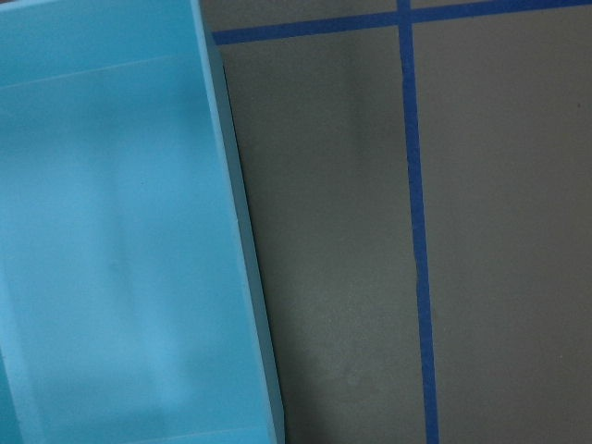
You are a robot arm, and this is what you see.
Q1. Give me the range from the camera to the empty bin at (112, 231). [centimeters] Roughly is fine.
A1. 34

Q2. Give me the range from the camera to pixel (371, 111). [centimeters] Roughly is fine.
A2. 33

Q3. Give me the range from the camera to pixel (170, 88). [centimeters] Roughly is fine.
A3. 33

Q4. Give me the range from the camera to pixel (284, 142). [centimeters] Roughly is fine.
A4. 33

Q5. Give me the range from the camera to pixel (396, 40). [centimeters] Roughly is fine.
A5. 32

Q6. Give me the range from the camera to pixel (170, 216). [centimeters] Roughly is fine.
A6. 34

Q7. Camera distance of pixel (351, 114), in centimeters? Roughly is fine.
A7. 33

